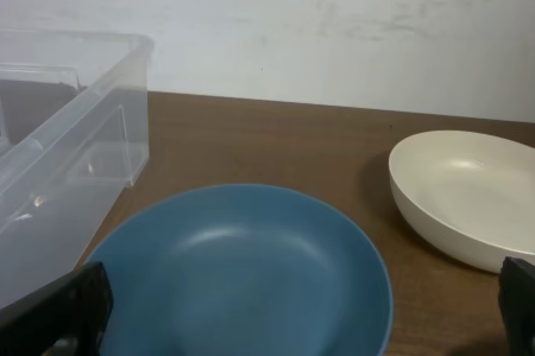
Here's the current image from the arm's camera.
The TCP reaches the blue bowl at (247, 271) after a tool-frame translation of 1.6 in left, 6.3 in down and 6.8 in forward.
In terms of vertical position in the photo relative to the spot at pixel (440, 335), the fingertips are further up.
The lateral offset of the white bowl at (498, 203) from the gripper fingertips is 8.7 in right.
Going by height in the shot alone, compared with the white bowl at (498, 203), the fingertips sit lower.
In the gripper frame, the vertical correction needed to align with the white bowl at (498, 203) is 6.5 in down.
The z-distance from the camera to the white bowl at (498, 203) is 16.6 in.
